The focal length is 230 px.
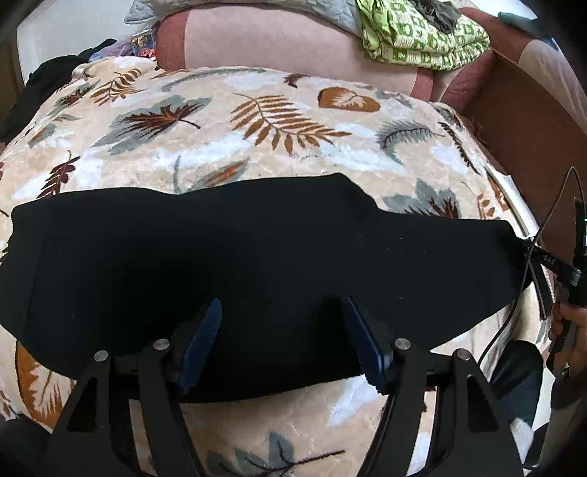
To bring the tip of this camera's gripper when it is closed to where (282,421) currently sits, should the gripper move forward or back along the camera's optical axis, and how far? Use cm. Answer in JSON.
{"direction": "back", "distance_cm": 2.7}

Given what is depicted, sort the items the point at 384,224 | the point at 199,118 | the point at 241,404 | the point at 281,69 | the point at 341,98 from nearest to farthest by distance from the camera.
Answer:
the point at 241,404
the point at 384,224
the point at 199,118
the point at 341,98
the point at 281,69

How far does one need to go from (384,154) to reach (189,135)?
0.25 m

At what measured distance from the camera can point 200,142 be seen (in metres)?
0.22

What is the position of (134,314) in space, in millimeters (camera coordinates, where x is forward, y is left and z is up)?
(102, 82, -41)

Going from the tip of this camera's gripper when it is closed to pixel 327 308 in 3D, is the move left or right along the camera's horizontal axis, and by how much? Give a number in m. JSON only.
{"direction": "right", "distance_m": 0.027}

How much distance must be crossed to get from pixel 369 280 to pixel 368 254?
0.062 feet

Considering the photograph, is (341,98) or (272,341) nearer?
(272,341)

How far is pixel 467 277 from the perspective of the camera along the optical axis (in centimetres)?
15.8

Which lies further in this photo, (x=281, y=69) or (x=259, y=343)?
(x=281, y=69)

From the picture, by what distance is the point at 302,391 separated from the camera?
0.378ft

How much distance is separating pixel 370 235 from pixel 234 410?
150 mm

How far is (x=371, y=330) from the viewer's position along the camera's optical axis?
3.19 inches

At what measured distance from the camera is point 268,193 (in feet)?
0.54

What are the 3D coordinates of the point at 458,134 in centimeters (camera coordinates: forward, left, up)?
(40.3, -45.5, 27.4)

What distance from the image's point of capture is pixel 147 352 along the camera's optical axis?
64mm

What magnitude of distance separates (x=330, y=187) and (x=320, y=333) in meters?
0.11

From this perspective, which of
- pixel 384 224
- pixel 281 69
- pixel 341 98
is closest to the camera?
pixel 384 224

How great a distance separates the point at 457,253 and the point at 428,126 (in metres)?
0.36

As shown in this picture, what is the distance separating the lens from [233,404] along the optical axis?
0.345 feet

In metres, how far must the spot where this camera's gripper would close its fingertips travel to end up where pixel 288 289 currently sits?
0.007

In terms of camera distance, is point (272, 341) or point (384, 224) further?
point (384, 224)

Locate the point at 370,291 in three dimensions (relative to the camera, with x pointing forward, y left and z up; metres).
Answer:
(0.139, -0.059, -0.034)

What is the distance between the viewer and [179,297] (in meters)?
0.11

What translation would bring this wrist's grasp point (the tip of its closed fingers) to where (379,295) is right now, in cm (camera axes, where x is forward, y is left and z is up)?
(0.9, -6.6, -0.3)

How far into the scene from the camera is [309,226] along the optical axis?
0.15m

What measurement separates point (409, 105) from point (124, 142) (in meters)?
0.58
